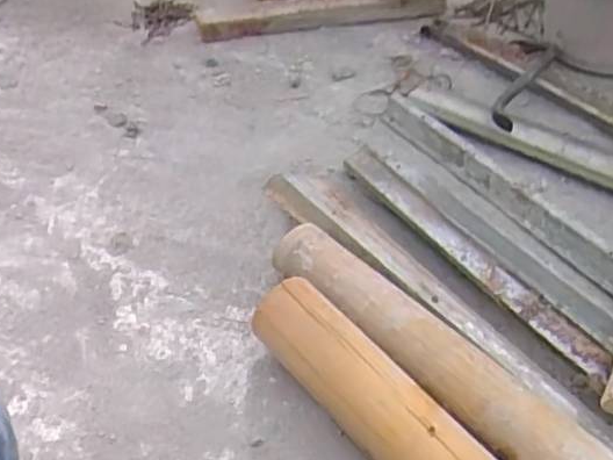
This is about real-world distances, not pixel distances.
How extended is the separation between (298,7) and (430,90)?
0.944 feet

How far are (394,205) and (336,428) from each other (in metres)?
0.270

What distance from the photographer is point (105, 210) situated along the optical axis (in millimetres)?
841

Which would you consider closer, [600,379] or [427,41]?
[600,379]

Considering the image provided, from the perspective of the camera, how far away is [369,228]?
30.89 inches

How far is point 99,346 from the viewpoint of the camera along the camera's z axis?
704 mm

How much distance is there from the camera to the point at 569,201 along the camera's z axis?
2.763 ft

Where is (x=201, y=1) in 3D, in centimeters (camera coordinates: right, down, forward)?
(-17.9, -38.7, 116.6)

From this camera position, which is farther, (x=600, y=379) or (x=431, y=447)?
(x=600, y=379)

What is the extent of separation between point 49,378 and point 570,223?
0.604 m

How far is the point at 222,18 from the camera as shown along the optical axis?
1106mm

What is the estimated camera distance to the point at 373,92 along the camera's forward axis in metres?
1.004

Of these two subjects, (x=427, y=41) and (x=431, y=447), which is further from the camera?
(x=427, y=41)

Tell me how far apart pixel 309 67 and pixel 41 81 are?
0.402 m

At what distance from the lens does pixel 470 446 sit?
54.4 centimetres

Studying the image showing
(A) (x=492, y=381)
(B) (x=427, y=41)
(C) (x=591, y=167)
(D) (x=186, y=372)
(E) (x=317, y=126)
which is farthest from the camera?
(B) (x=427, y=41)

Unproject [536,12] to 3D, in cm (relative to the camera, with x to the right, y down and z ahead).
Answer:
(37.0, -34.9, 112.1)

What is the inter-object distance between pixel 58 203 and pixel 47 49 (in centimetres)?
35.1

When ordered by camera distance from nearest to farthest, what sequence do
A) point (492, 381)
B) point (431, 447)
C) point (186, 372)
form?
point (431, 447), point (492, 381), point (186, 372)

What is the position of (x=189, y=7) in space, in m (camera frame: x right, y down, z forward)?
(-0.195, -0.369, 1.141)

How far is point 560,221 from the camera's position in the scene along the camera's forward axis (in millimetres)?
807

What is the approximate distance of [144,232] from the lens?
0.817 m

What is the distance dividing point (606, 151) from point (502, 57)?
0.240 meters
